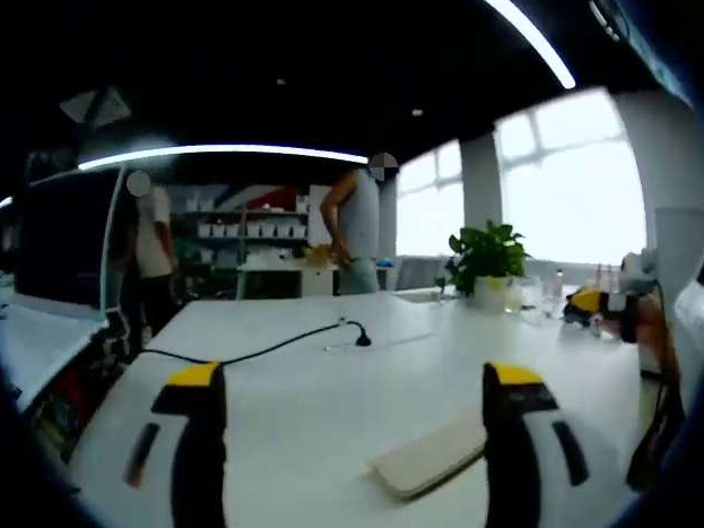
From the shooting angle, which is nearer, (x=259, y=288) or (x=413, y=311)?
(x=413, y=311)

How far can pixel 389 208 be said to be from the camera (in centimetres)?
470.1

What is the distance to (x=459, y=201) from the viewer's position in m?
3.024

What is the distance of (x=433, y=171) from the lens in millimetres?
3497

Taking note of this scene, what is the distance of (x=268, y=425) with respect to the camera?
0.789ft

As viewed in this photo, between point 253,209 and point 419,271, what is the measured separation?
361.6 cm

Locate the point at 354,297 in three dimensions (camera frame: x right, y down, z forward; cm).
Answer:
(1.1, 16.1, 111.7)

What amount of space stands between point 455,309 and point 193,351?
90.2cm

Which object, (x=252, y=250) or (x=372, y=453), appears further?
(x=252, y=250)

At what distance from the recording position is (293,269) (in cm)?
287.0

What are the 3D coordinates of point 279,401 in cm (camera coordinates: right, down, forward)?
(-10.9, 20.6, 29.9)

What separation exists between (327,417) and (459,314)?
0.668 meters

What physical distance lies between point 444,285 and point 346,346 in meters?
0.648

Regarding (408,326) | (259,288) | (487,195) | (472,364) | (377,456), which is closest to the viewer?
(377,456)

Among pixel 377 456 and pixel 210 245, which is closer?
pixel 377 456

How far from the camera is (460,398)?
0.969 feet

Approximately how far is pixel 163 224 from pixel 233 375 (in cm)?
145.0

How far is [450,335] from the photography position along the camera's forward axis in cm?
58.9

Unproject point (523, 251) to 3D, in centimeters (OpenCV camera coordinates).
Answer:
(71.6, -5.2, 79.6)

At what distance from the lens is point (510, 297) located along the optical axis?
2.565ft

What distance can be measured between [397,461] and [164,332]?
63.5 centimetres

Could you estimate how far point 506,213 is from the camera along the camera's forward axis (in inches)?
91.03

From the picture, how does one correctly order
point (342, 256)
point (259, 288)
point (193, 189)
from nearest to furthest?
point (342, 256) → point (259, 288) → point (193, 189)
